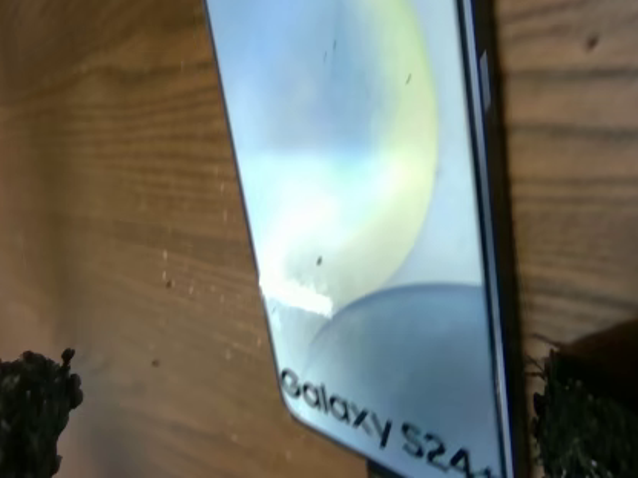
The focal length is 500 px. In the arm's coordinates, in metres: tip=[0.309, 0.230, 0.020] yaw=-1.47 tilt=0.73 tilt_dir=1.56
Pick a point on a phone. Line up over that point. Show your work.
Phone: at (348, 5)
Where the gripper would land: (390, 322)
Offset right in the image: about -0.014 m
Offset up in the image: about 0.068 m
Image right, in the arm's axes = (cos(yaw), sin(yaw)) = (cos(-1.47), sin(-1.47)) = (0.101, -0.995)
Image up, in the arm's axes = (-sin(yaw), cos(yaw)) = (0.995, 0.101)
Move = offset right * image right + offset up * image up = -0.014 * (0.101, -0.995) + 0.068 * (0.995, 0.101) = (0.066, 0.021) m
New position = tip + move = (0.309, 0.230) + (0.066, 0.021) = (0.375, 0.251) m
Length of the move = sqrt(0.066^2 + 0.021^2) = 0.069 m
Lined up before moving (within 0.02 m)? 0.069 >= 0.02, so no
